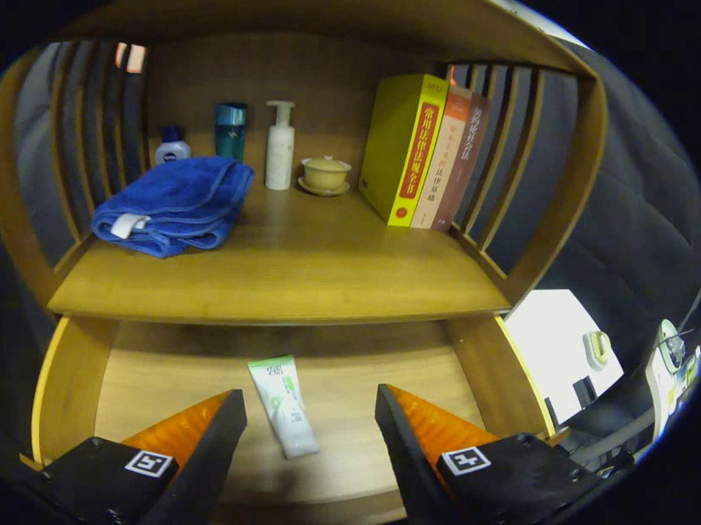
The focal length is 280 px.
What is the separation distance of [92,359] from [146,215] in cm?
20.8

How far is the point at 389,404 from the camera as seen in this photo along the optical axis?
0.116 m

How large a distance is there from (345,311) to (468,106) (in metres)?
0.372

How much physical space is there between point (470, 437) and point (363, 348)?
0.264 m

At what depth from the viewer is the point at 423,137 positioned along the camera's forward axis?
34.5 cm

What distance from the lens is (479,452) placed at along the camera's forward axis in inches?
2.53

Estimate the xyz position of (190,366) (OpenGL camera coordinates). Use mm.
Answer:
(-182, -136, -261)

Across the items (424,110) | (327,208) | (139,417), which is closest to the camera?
(139,417)

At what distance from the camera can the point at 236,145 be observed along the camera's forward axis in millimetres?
428

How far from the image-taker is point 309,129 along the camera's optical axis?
0.480 metres

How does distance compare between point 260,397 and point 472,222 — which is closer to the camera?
point 260,397

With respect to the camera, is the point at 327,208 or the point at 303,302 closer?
the point at 303,302

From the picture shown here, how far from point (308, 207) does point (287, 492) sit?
443 mm

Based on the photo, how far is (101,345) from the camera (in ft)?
0.723

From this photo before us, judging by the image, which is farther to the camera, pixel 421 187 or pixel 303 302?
pixel 421 187

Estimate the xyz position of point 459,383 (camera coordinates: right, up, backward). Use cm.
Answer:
(15.4, -18.2, -32.5)

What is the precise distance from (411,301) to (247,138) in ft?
1.446

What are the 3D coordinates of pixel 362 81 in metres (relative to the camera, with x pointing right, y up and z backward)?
(0.040, 0.407, -0.433)

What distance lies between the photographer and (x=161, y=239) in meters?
0.257

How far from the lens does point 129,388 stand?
0.692 ft

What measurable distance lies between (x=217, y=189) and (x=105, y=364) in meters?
0.294

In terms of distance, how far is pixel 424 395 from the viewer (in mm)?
304

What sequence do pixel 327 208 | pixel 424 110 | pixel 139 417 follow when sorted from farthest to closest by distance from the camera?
pixel 327 208
pixel 424 110
pixel 139 417
